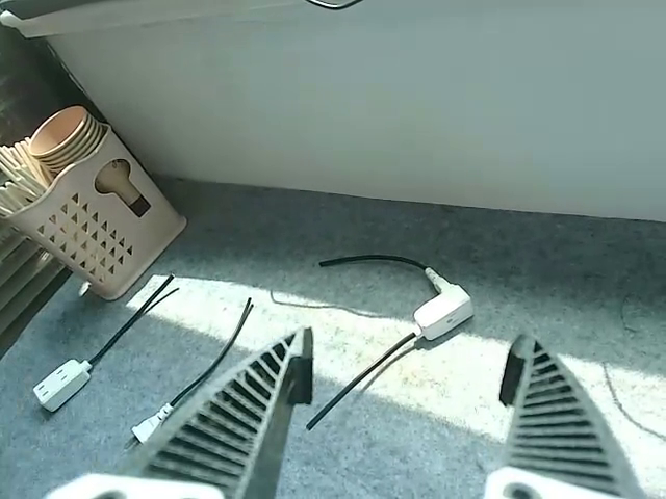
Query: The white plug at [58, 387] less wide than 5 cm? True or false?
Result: true
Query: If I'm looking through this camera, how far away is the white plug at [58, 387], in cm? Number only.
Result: 48.7
